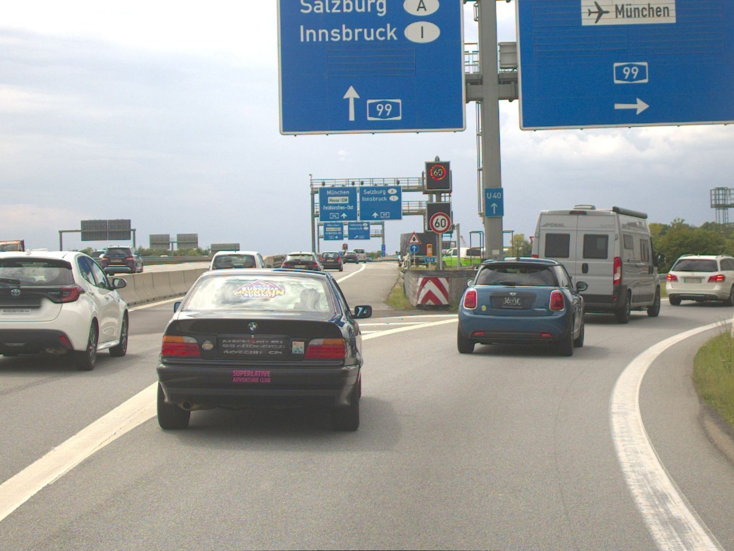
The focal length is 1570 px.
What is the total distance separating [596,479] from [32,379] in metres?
9.45

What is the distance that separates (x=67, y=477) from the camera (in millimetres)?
10451

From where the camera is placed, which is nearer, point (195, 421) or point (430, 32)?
point (195, 421)

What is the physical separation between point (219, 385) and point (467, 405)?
410cm

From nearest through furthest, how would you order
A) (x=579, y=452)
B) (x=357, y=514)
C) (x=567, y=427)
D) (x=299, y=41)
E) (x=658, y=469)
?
(x=357, y=514) < (x=658, y=469) < (x=579, y=452) < (x=567, y=427) < (x=299, y=41)

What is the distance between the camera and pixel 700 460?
11.5 metres

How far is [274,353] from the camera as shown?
1221 cm

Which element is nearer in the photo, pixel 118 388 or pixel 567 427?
pixel 567 427

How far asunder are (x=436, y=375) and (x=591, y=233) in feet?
51.6

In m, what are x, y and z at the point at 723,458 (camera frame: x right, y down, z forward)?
(2.62, 1.33, 11.58)

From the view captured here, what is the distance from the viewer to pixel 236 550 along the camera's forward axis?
8036 millimetres

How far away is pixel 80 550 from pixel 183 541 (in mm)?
566

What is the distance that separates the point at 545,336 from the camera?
22708 millimetres

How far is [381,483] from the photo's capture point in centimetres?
1035

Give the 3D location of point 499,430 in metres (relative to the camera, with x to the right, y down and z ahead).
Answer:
(1.13, 1.31, 13.37)

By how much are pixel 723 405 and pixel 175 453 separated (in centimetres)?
644

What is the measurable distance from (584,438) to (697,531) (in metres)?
4.16

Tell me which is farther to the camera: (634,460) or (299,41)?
(299,41)

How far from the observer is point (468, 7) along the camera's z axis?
48.6 metres

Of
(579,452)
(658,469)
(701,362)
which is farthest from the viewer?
(701,362)

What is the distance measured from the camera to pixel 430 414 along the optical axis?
14.6 m

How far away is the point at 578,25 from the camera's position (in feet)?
160

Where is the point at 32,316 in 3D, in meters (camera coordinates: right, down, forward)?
(-3.86, 0.47, 18.12)
